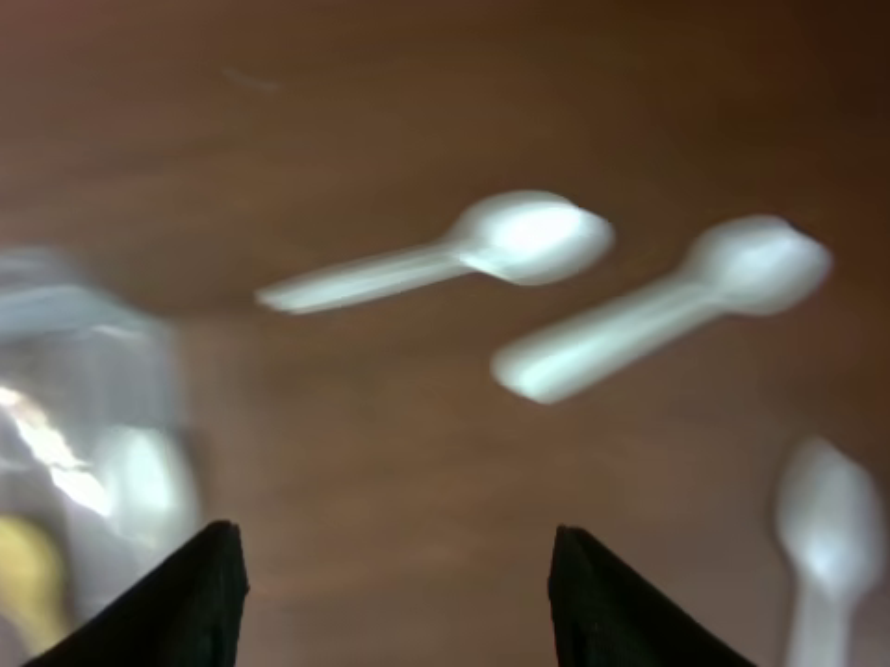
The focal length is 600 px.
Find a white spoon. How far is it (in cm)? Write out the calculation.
Location: (757, 265)
Edge pixels: (493, 371), (815, 242)
Span in the image = √((815 - 493)² + (371 - 242)²) = 347 px
True span ≈ 17.8 cm
Distance from the camera = focal length × true span / span in the image = 600 × 17.8 / 347 = 30.8 cm
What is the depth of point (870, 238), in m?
0.30
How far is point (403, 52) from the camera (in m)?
0.34
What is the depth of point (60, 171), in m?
0.34
